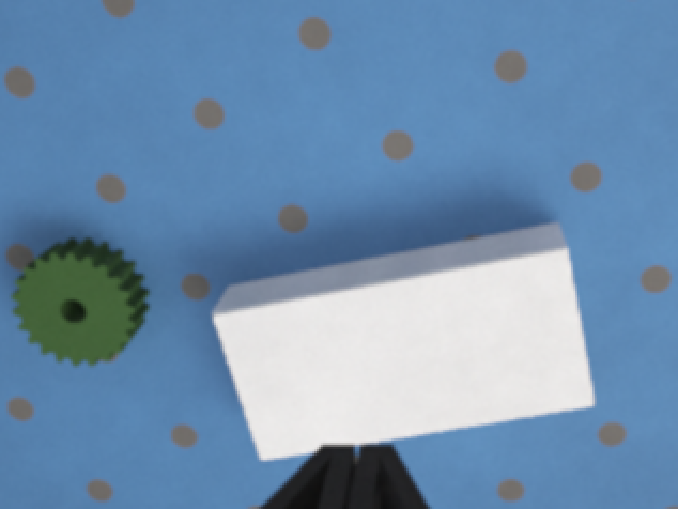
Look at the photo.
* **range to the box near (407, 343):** 25.9 centimetres
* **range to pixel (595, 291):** 26.9 centimetres
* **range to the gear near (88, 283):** 27.5 centimetres
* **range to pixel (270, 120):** 26.2 centimetres
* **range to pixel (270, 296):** 26.6 centimetres
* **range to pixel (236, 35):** 25.4 centimetres
